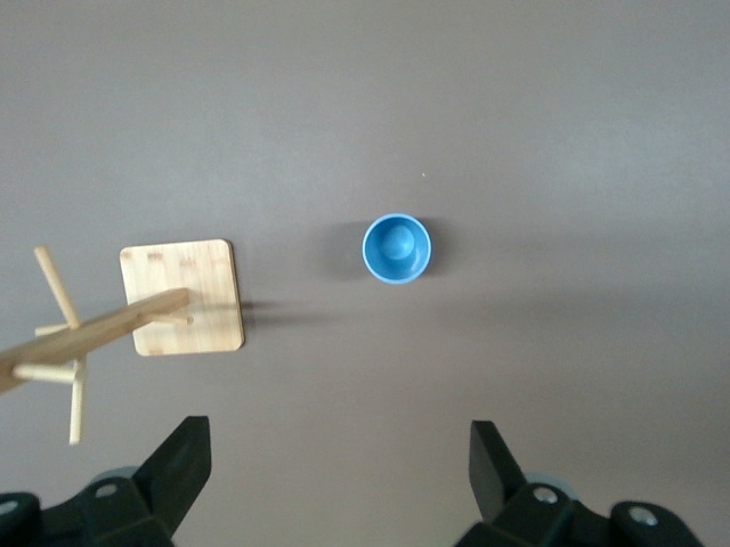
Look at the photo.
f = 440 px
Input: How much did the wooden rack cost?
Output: I can't tell its price from the photo.
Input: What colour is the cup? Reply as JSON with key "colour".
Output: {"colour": "blue"}
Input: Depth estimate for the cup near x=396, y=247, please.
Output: 60.5 cm.
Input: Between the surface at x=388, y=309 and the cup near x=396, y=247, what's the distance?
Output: 8.8 cm.
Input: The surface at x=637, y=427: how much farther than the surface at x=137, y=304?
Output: 11.6 cm.
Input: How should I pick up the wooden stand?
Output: Grip its central post gently.
